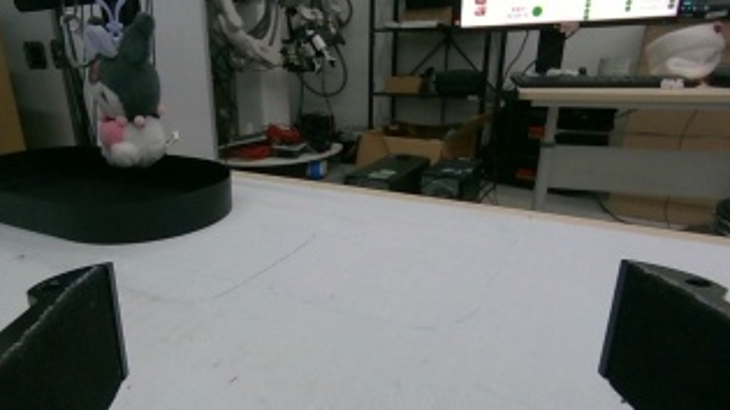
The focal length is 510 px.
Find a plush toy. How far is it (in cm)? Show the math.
Pixel: (126, 86)
Opposite edges: (120, 43), (134, 165)
Apparent size = √((134 − 120)² + (165 − 43)²) = 123 px
Actual size ≈ 10.1 cm
Depth = focal length × actual size / apparent size = 510 × 10.1 / 123 = 41.9 cm
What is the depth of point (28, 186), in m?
0.526
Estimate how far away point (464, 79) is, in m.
2.741
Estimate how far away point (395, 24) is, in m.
2.835
